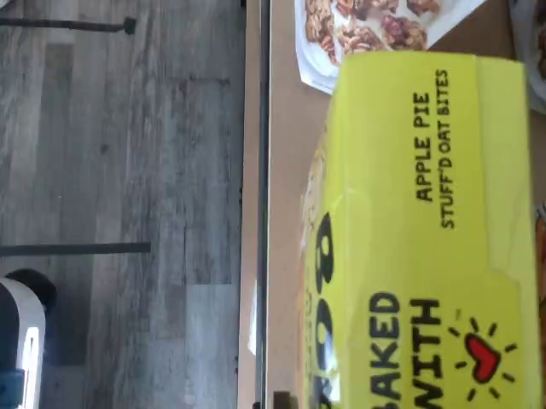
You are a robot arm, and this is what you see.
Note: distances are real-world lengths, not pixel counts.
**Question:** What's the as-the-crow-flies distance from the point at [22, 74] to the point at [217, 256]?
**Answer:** 53.4 centimetres.

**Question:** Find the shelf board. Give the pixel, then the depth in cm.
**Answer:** [285, 214], 27.8 centimetres

